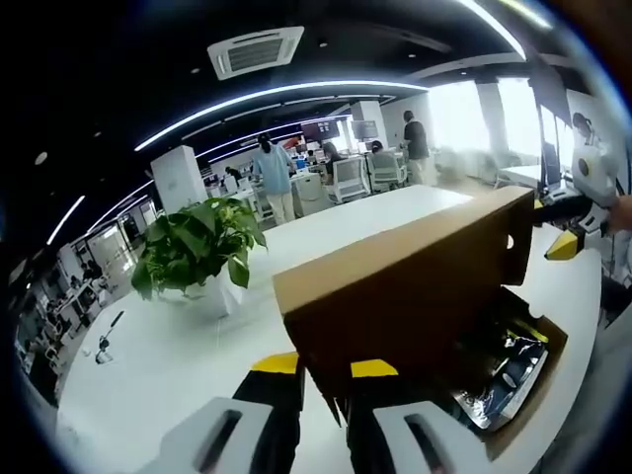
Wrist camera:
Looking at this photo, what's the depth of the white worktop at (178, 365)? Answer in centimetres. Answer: 34.9 centimetres.
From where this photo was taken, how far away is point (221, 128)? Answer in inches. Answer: Estimated at 167.4 inches.
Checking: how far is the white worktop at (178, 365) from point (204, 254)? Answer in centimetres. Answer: 28.1 centimetres or so.
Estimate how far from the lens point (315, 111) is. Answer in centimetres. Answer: Its depth is about 510.1 centimetres.
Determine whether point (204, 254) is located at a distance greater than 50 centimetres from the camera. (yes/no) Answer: No.
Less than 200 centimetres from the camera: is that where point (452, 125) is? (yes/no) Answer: No.
